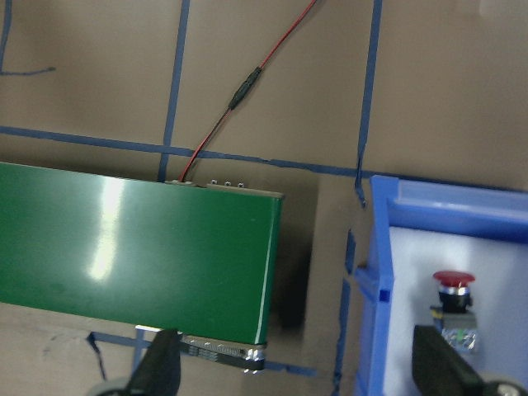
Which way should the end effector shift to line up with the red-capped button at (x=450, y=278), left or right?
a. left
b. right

b

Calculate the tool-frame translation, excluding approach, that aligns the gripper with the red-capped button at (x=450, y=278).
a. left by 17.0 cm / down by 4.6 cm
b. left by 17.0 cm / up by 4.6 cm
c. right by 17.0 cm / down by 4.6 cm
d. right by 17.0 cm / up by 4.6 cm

c

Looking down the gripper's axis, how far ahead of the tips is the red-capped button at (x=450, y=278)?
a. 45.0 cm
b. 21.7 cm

b

